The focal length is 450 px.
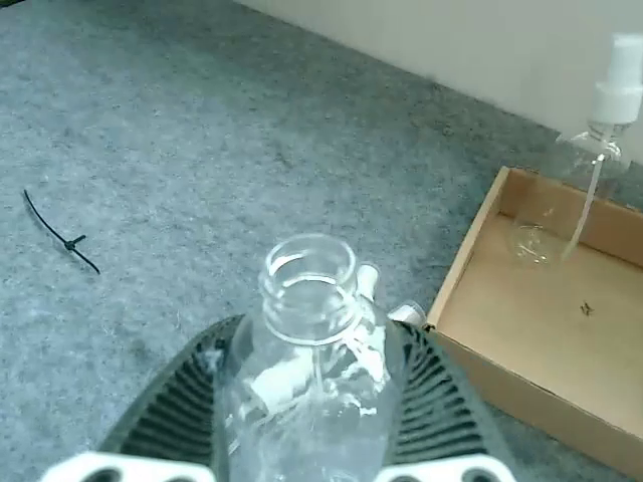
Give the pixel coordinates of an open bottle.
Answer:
[309, 300]

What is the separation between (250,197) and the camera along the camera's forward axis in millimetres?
343

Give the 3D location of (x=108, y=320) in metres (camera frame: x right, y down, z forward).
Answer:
(-0.133, 0.047, 0.270)

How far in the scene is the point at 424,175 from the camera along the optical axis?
368mm

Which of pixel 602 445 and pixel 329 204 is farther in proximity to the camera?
pixel 329 204

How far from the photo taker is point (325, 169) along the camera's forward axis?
36.8 cm

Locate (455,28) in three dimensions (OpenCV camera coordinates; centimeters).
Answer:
(11.5, -19.9, 42.4)

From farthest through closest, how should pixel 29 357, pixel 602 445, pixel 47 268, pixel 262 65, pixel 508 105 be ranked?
pixel 262 65, pixel 508 105, pixel 47 268, pixel 29 357, pixel 602 445

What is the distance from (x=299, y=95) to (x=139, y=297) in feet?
0.816

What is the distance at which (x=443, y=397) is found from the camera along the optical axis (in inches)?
3.56

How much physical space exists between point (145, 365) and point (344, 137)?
9.60 inches

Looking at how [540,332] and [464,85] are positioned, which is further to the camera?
[464,85]

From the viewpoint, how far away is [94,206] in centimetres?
33.1

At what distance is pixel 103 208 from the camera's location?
0.330 metres

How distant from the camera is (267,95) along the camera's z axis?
43.3 cm

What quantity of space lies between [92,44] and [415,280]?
433 mm

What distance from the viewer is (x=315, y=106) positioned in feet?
1.392

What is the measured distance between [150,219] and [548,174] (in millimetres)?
270
